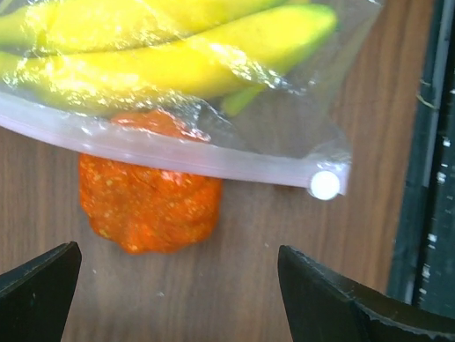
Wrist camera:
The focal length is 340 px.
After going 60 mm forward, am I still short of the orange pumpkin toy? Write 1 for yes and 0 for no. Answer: 0
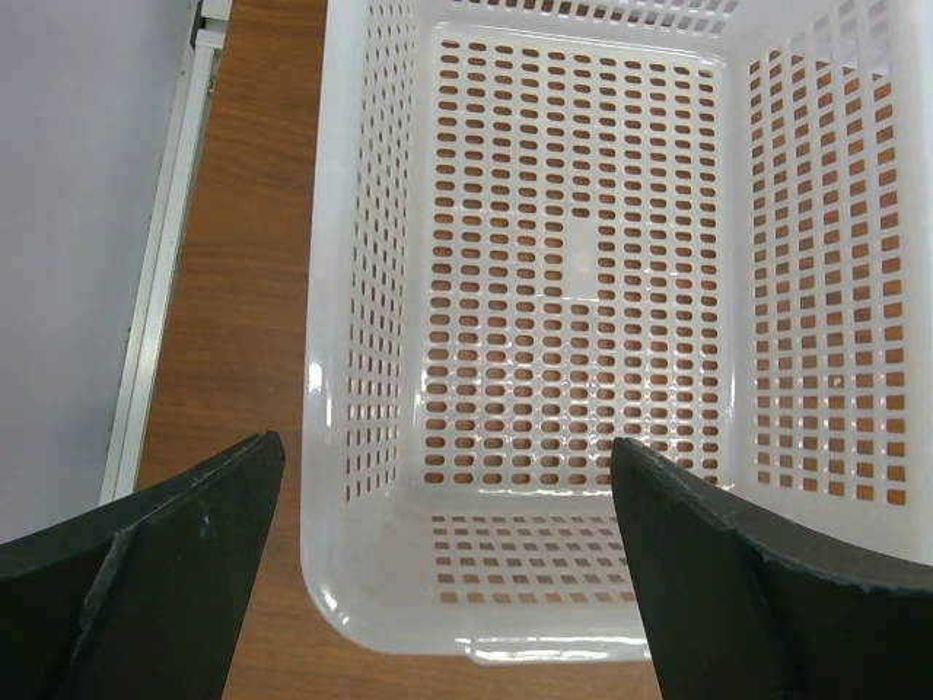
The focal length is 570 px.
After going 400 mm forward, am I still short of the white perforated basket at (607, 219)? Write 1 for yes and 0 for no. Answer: 0
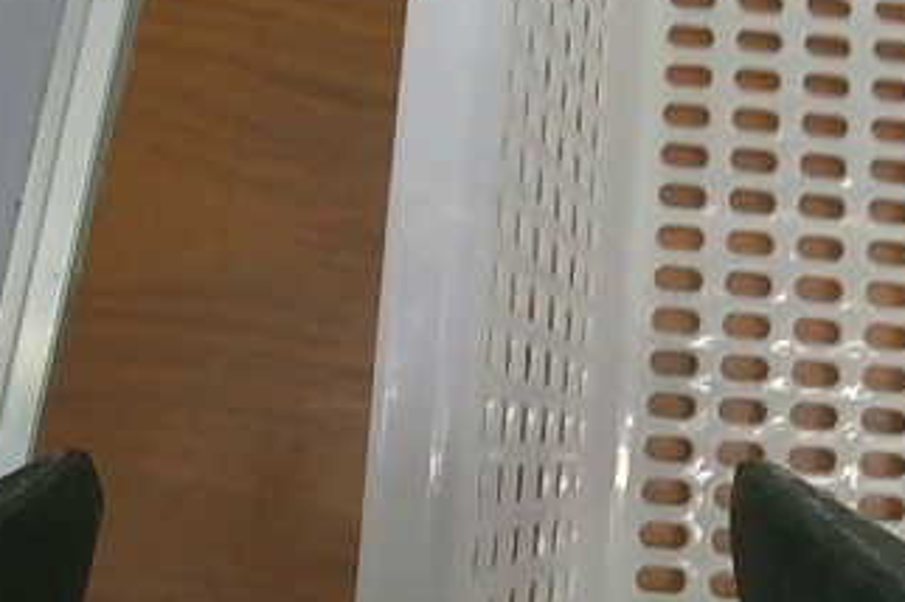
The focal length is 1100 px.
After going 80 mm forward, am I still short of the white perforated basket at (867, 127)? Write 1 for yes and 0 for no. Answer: 1
